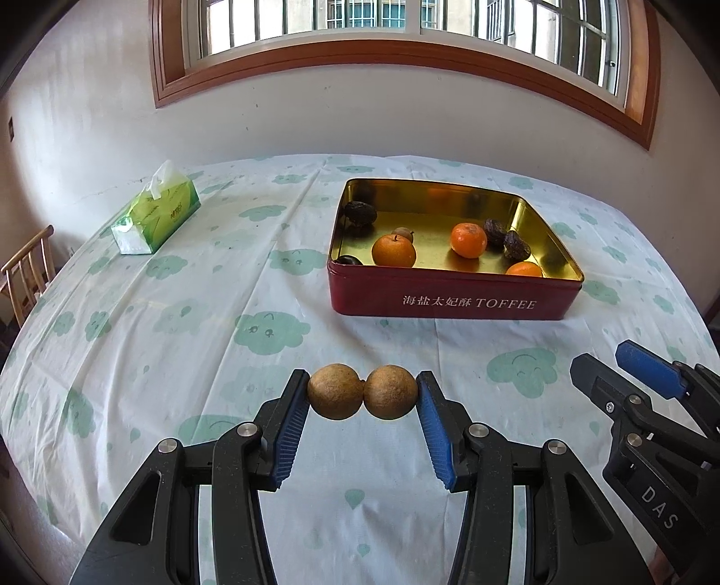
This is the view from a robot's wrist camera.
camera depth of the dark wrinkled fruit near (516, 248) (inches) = 10.6
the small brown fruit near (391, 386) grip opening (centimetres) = 2.2
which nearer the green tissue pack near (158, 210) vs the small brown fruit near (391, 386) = small brown fruit
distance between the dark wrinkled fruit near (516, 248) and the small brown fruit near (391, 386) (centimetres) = 25.0
